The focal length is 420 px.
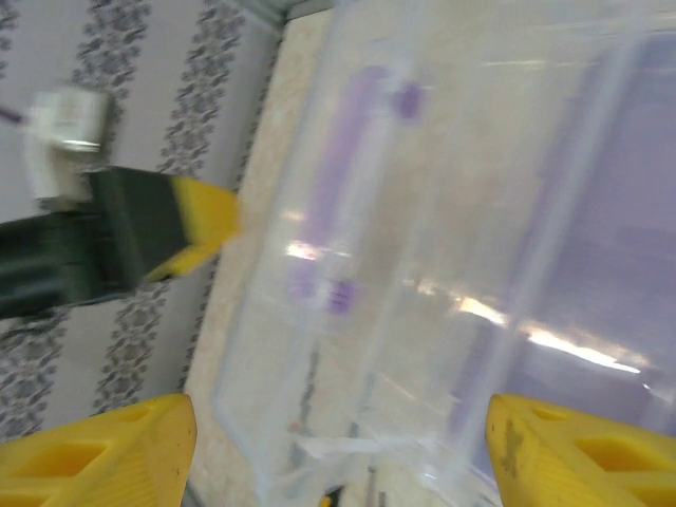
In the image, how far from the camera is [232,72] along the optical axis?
2.194 feet

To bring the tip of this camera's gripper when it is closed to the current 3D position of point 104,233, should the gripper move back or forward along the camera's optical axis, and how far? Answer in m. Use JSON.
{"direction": "forward", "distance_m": 0.115}

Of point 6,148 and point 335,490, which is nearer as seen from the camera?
point 335,490

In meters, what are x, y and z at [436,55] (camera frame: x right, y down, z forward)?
(0.098, -0.202, 0.412)

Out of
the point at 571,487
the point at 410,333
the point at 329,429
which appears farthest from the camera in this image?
the point at 329,429

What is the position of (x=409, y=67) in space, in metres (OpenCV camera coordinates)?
(0.075, -0.201, 0.436)

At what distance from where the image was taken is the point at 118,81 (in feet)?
1.872

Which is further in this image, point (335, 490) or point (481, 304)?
point (335, 490)

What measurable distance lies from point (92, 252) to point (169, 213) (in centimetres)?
4.6

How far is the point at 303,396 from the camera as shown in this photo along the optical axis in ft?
1.539

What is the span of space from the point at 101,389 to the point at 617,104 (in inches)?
29.74

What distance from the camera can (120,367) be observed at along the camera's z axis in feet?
2.203

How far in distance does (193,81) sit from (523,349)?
0.591 metres

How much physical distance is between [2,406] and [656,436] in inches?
29.50

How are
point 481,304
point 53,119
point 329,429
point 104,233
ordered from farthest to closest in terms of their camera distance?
point 329,429 > point 481,304 > point 53,119 > point 104,233

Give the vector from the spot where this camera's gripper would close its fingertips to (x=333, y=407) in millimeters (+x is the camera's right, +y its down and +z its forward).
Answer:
(-6, 121, 342)

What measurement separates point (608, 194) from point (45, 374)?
725mm

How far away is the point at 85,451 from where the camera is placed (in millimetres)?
71

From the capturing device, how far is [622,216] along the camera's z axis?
0.908 ft

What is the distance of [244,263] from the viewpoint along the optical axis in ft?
1.974

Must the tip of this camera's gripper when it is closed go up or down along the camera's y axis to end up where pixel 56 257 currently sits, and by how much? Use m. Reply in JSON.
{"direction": "up", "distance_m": 0.036}

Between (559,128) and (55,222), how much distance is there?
0.342 meters

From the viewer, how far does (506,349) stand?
31.8 cm

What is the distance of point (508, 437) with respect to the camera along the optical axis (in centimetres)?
8.3

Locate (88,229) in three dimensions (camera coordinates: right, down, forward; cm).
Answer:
(-12.9, -1.5, 21.2)

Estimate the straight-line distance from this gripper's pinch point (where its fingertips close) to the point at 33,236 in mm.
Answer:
219

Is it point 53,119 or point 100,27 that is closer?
point 53,119
